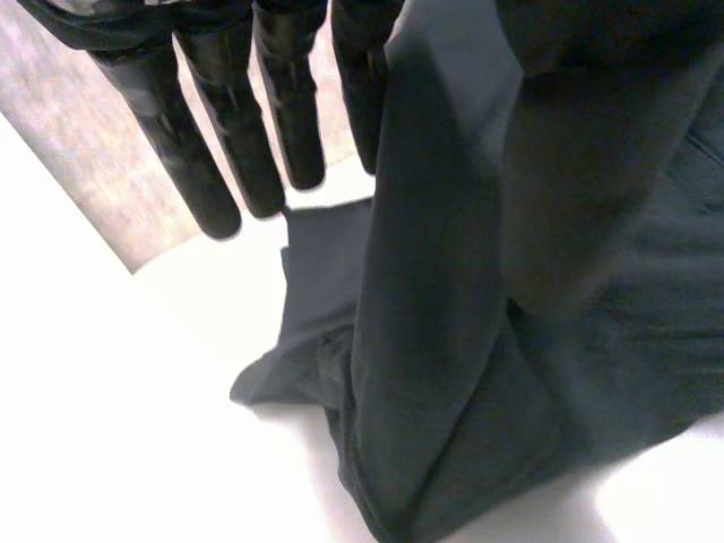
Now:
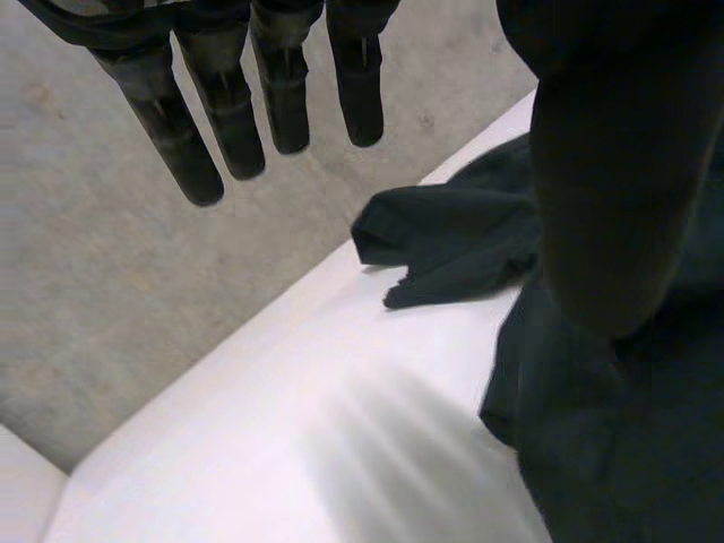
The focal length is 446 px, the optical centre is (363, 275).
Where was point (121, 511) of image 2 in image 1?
[167, 306]
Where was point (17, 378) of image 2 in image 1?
[101, 182]
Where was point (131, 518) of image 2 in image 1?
[174, 313]
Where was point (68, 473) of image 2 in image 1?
[132, 273]
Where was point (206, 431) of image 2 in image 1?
[246, 263]
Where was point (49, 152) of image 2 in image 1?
out of view
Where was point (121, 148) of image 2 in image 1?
out of view
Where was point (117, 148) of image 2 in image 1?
out of view
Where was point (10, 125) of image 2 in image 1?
out of view
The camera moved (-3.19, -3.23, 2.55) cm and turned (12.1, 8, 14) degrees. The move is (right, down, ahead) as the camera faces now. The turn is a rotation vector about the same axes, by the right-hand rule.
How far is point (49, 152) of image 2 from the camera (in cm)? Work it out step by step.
Match in image 1: out of view, so can't triangulate
Estimated depth ≈ 57.1 cm
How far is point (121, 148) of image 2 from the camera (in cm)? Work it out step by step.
Match in image 1: out of view, so can't triangulate
Estimated depth ≈ 60.1 cm
